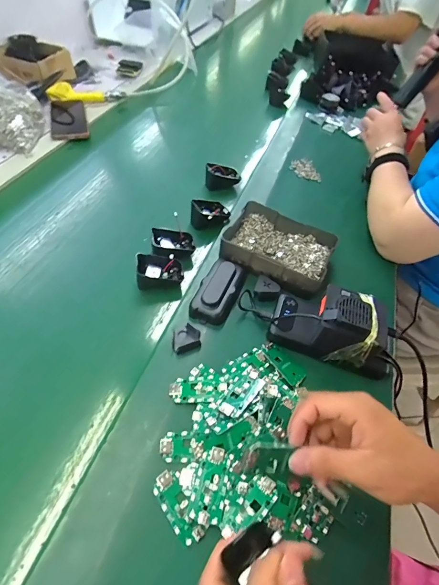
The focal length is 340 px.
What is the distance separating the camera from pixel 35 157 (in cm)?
69.6

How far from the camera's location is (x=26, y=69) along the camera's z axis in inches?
31.77

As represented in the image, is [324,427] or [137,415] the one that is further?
[137,415]

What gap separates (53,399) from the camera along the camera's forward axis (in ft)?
2.125

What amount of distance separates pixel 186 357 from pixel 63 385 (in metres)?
0.366

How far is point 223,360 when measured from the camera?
0.432m

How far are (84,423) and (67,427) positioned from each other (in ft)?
0.096

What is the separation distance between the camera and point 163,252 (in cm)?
51.3

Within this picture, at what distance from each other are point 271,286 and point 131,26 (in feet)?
3.568

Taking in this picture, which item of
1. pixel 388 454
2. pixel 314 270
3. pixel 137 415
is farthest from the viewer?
pixel 314 270

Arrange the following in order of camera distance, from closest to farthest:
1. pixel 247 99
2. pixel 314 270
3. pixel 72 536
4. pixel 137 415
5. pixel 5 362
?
1. pixel 72 536
2. pixel 137 415
3. pixel 314 270
4. pixel 5 362
5. pixel 247 99

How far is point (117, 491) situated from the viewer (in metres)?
0.324

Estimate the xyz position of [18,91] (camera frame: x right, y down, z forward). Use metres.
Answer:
(-0.414, -0.413, 0.703)

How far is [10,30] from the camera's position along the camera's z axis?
103.1cm

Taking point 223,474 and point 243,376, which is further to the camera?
point 243,376

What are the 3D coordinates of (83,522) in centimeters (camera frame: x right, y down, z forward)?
(-12.3, 20.8, 30.9)

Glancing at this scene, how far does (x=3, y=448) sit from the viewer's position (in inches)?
23.03

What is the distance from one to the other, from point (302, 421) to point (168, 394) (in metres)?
0.164

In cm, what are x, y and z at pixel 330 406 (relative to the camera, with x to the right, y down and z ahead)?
(9.2, 9.4, 28.3)

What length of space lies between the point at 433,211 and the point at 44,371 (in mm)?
719

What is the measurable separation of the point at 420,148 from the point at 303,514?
764mm

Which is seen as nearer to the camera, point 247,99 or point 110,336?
point 110,336

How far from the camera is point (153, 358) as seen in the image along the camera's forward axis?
1.381 ft
